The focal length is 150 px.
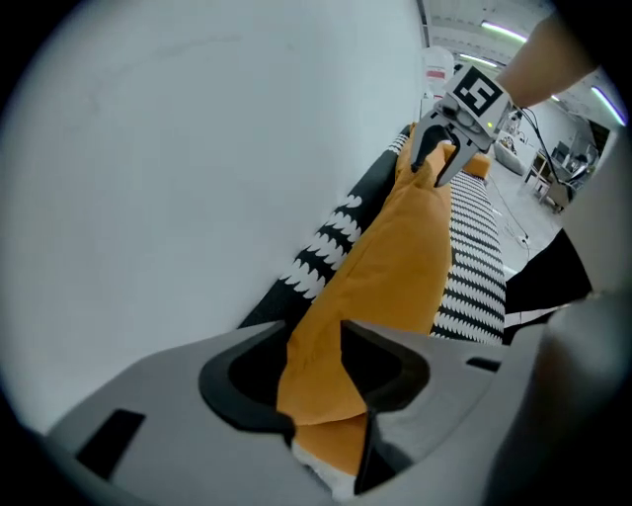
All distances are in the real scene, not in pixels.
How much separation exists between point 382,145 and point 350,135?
0.780ft

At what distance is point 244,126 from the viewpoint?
131mm

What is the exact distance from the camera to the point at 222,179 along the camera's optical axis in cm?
14.3

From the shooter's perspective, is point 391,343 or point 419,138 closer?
point 391,343

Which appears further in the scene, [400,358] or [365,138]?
[365,138]

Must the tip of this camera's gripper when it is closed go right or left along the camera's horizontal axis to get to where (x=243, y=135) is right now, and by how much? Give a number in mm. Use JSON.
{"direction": "left", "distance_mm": 89}

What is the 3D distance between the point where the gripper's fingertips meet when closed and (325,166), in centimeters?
26.5

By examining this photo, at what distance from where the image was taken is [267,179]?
7.38 inches

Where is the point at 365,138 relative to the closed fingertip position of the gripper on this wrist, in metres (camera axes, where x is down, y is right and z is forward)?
(-0.349, 0.127, 0.216)

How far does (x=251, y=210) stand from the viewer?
19.0cm

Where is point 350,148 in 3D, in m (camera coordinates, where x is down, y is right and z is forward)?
(-0.234, 0.081, 0.297)

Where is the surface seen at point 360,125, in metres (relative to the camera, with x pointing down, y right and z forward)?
(-0.301, 0.111, 0.284)

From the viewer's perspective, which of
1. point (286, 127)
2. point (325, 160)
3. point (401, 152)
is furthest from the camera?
point (401, 152)

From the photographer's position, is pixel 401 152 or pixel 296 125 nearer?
pixel 296 125

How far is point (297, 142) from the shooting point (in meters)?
0.195

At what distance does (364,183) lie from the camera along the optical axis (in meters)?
0.348

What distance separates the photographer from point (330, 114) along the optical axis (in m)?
0.208

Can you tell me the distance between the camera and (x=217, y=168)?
133 mm

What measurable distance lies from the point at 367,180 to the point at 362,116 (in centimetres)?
16.2

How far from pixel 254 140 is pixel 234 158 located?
34 mm

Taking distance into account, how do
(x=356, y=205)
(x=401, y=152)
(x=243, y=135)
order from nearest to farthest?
1. (x=243, y=135)
2. (x=356, y=205)
3. (x=401, y=152)

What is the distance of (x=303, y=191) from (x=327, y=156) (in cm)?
8.7

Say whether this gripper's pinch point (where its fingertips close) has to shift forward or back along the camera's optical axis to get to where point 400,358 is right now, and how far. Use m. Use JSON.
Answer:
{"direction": "back", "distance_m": 0.060}

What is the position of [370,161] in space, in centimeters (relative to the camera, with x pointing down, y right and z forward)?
(-27.4, 17.3, 40.1)

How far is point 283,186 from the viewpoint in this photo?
21.4 cm

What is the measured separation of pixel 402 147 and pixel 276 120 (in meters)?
0.554

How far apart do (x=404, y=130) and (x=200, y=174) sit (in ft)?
2.882
